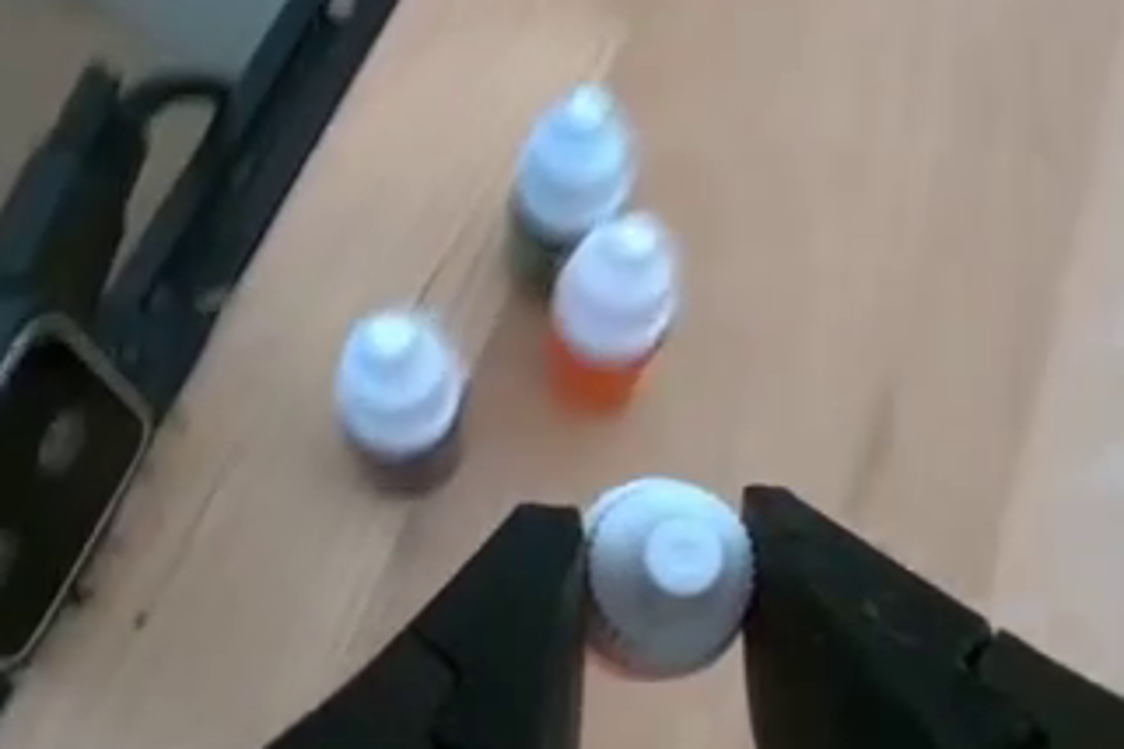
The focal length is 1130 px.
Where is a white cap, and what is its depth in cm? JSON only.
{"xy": [670, 547], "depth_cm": 9.2}
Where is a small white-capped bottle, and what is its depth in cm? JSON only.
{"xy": [618, 295], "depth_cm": 16.1}
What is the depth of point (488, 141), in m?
0.21
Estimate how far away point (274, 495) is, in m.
0.18
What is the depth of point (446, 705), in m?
0.07
